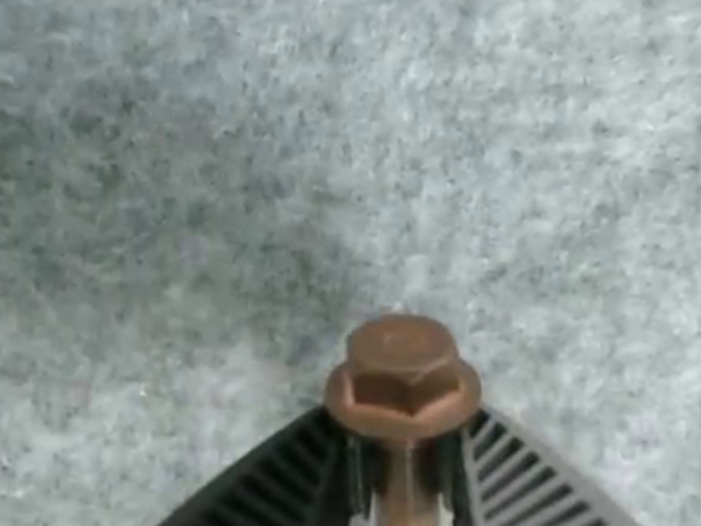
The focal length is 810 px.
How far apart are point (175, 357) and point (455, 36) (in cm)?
7.8

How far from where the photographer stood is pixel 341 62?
0.491ft

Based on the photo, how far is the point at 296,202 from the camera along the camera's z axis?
5.93 inches

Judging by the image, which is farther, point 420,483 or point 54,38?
point 54,38

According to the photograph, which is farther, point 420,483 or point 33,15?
point 33,15

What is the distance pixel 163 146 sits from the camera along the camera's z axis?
0.152m

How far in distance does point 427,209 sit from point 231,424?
54 mm

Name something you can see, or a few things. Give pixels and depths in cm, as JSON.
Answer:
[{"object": "bolt", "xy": [402, 377], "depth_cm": 10.9}]

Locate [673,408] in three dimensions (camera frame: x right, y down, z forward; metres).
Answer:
(0.060, 0.027, 0.147)

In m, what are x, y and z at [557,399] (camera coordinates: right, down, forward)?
(0.039, 0.025, 0.149)

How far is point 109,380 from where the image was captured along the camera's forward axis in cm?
15.3

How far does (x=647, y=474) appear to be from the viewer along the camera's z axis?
0.486 feet

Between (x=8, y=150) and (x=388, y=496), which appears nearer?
(x=388, y=496)

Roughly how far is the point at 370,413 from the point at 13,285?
3.08 inches

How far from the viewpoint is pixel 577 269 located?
14.8 cm

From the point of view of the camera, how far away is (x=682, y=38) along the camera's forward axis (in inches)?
5.75

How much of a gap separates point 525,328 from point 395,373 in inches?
1.87

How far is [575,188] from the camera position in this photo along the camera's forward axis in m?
0.148
